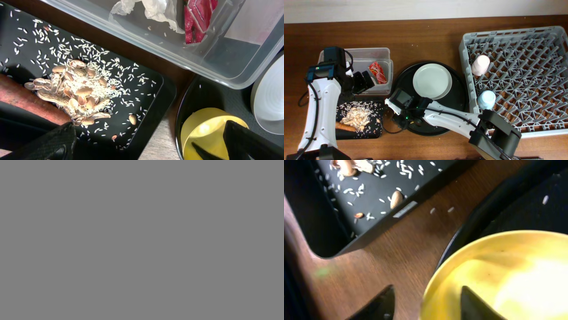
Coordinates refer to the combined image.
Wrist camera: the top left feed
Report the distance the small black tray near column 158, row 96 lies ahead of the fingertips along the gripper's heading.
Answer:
14.5cm.
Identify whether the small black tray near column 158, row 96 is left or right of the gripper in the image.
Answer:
Right.
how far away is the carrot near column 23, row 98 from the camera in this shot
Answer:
20.9cm.
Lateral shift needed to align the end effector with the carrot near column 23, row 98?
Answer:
17.5cm to the left.
